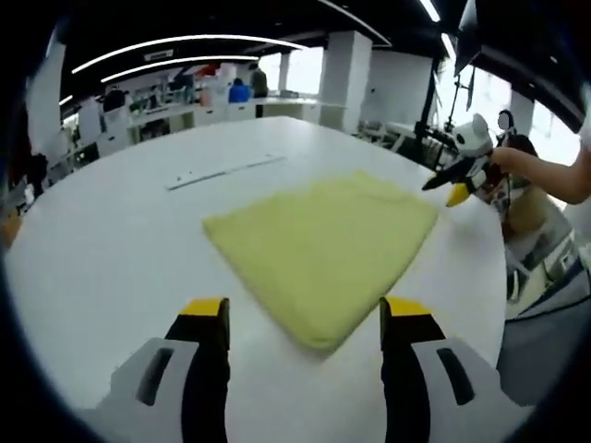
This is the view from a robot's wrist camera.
In this image, the depth of the spot at (211, 100) is roughly 176.3 cm.
Comparing the yellow garment near (318, 242) with the spot at (427, 122), the object at greater depth is the spot at (427, 122).
As the crow flies, the thin white strip near (223, 171) to the yellow garment near (318, 242) is 27.3 cm.
The thin white strip near (223, 171) is at a depth of 38.9 cm.
When the spot at (279, 126) and the spot at (240, 93) are compared by camera distance, the farther is the spot at (240, 93).
Judging by eye, the spot at (336, 86) is 350.0 cm from the camera.
In this photo, of the spot at (302, 385) and the spot at (354, 158), the more distant one is the spot at (354, 158).
